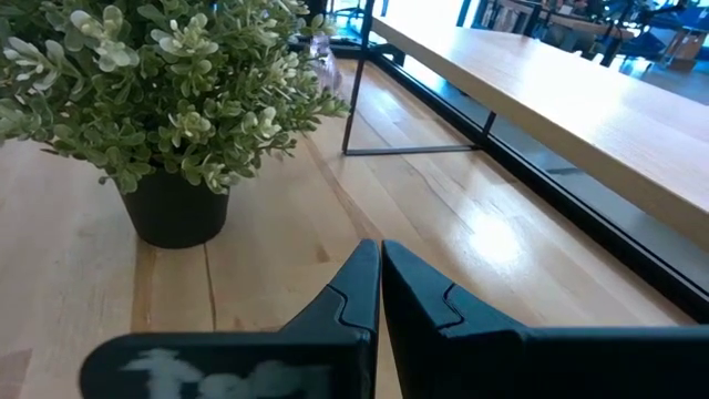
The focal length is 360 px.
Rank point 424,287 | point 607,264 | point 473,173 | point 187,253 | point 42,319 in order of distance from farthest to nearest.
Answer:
point 473,173 > point 607,264 > point 187,253 > point 42,319 > point 424,287

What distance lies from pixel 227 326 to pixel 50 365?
0.084 m

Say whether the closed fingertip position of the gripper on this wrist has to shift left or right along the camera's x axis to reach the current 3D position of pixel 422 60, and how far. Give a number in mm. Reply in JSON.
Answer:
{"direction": "right", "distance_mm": 41}

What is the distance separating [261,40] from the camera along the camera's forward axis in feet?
0.525

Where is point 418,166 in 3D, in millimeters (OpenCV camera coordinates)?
(76, -33, 417)

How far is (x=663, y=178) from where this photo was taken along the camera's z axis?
140 millimetres

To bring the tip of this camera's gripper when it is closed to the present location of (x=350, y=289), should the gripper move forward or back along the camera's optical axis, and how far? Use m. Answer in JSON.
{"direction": "back", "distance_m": 0.037}

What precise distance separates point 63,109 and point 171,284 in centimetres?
12.6

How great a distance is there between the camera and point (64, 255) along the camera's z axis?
0.757 ft

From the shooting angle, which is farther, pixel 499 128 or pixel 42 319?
pixel 499 128

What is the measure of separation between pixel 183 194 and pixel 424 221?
20.7 centimetres

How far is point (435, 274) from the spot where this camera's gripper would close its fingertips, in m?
0.031

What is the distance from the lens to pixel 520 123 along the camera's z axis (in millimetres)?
190

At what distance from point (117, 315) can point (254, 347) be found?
0.220 m

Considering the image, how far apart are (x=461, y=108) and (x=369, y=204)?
302 mm

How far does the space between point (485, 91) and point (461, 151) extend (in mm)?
269

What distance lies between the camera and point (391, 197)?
0.355 m

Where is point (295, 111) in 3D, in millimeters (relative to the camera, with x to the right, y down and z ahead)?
(-32, -47, 202)

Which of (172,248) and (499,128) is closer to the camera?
(172,248)

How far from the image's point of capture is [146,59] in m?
0.140

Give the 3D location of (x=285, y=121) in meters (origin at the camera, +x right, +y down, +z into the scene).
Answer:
(-0.037, -0.040, 0.195)

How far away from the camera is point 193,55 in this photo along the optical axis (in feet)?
0.461

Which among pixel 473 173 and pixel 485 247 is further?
pixel 473 173

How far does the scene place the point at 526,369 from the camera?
36mm

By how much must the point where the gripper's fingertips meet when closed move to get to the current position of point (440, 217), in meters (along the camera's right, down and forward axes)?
(0.073, 0.003, 0.232)

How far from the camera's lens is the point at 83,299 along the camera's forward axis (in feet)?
0.683

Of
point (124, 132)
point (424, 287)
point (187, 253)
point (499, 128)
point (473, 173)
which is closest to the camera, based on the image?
point (424, 287)
